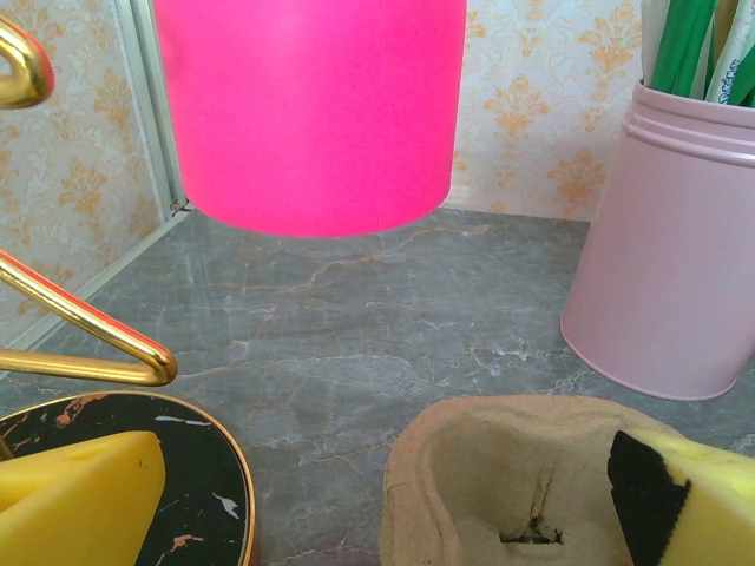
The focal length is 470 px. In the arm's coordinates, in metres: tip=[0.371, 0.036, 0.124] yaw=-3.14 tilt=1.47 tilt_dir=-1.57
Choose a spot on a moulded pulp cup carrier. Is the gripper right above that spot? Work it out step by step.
Moulded pulp cup carrier: at (496, 484)
Going straight down, the gripper lands: below the picture
Error right in the picture ≈ 0.043 m
Error up in the picture ≈ 0.035 m
Picture right, in the arm's axes = (cos(yaw), sin(yaw)) = (cos(-3.14), sin(-3.14)) = (-1.000, -0.002)
Picture up, in the arm's axes = (-sin(yaw), cos(yaw)) = (0.002, -1.000)
Move = error right * picture right + error up * picture up = 0.043 * (-1.000, -0.002) + 0.035 * (0.002, -1.000) = (-0.043, -0.035) m
Target = tip + move = (0.371, 0.036) + (-0.043, -0.035) = (0.328, 0.001) m
Distance to move = sqrt((-0.043)^2 + (-0.035)^2) = 0.055 m
Lined up (within 0.02 m)? 0.055 >= 0.02, so no
